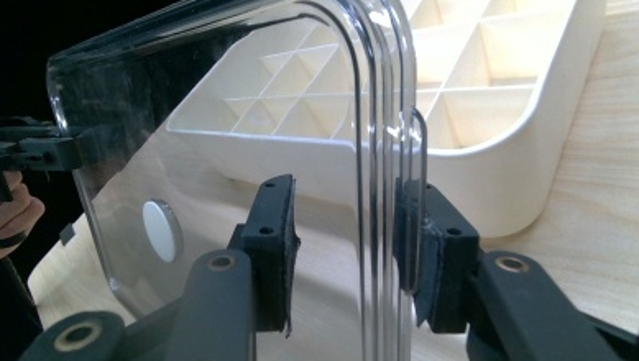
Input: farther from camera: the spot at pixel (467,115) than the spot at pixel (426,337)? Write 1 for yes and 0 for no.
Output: 1
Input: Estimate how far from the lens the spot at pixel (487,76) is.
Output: 24.3 cm
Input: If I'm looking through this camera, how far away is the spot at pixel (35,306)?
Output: 40.2 cm
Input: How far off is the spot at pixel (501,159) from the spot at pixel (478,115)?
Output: 7.3 cm
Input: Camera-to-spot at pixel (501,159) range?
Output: 13.6 cm
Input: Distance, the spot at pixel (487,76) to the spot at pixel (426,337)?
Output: 17.5 cm
